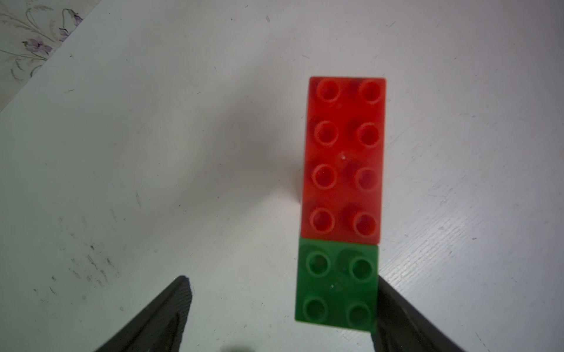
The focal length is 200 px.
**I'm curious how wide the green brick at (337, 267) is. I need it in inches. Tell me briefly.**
Somewhere near 1 in.

